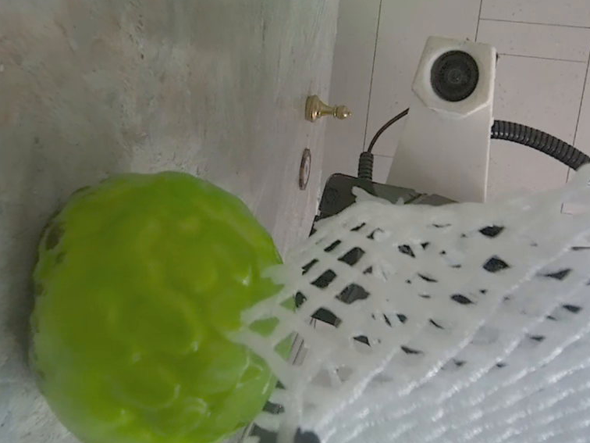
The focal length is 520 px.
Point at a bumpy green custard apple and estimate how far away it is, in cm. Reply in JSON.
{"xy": [157, 255], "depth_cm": 12.6}
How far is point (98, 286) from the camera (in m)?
0.124
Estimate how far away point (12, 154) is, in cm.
12.8
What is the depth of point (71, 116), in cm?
14.8
